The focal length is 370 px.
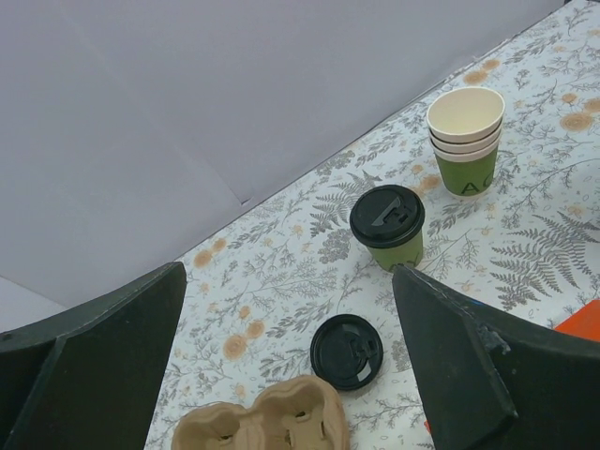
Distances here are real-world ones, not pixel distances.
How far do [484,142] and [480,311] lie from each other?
1.332 ft

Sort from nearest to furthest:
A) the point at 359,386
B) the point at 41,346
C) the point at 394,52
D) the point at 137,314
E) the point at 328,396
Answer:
1. the point at 41,346
2. the point at 137,314
3. the point at 328,396
4. the point at 359,386
5. the point at 394,52

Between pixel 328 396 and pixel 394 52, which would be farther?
pixel 394 52

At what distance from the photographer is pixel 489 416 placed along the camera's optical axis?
0.258ft

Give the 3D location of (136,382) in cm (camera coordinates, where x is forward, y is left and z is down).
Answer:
(10.5, 4.5, 4.5)

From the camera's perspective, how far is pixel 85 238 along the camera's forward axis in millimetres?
654

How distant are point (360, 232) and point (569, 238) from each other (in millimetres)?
262

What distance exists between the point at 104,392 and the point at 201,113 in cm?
56.3

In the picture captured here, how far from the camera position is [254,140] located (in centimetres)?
65.8

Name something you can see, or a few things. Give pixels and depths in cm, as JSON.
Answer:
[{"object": "loose black lid", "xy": [347, 352], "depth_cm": 46.7}]

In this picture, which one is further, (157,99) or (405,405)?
(157,99)

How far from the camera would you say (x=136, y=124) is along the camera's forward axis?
565 millimetres

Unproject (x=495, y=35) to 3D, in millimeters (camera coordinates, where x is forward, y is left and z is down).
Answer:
(705, -394, -375)

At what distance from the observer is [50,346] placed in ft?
0.225

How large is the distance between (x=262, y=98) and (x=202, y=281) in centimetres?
33.6

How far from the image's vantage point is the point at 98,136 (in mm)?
556

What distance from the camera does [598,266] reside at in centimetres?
42.1

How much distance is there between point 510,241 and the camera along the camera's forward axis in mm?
479
